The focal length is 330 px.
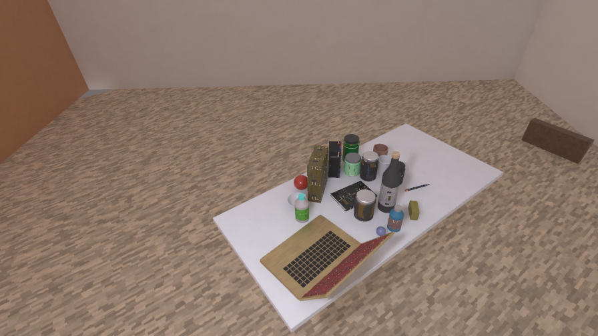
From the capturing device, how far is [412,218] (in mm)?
1401

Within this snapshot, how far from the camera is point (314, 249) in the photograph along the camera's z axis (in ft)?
4.224

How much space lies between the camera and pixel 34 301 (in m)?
2.163

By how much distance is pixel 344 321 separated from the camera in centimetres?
199.5

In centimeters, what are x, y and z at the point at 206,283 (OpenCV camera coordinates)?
(-63.3, 79.3, 222.7)

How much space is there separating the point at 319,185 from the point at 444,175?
668 millimetres

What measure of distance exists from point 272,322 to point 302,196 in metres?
1.071

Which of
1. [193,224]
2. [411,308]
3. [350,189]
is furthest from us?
[193,224]

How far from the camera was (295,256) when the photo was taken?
1267 millimetres

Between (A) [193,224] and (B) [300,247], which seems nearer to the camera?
(B) [300,247]

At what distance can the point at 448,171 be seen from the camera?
5.432 feet

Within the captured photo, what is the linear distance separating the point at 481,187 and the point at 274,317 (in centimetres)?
140.8

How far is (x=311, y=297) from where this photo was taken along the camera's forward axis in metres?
1.036

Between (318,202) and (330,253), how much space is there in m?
0.297

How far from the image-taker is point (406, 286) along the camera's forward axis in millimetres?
2163

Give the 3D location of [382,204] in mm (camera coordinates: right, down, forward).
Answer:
(367, 160, 1426)

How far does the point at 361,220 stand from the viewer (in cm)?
140.2

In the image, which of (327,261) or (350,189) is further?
(350,189)

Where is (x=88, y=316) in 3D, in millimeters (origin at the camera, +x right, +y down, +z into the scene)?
(-1342, 946, 2072)

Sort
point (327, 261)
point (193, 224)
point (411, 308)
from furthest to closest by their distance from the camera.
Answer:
1. point (193, 224)
2. point (411, 308)
3. point (327, 261)

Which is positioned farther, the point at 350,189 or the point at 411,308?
the point at 411,308

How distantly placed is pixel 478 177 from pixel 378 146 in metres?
0.513

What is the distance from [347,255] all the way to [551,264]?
1.885 meters
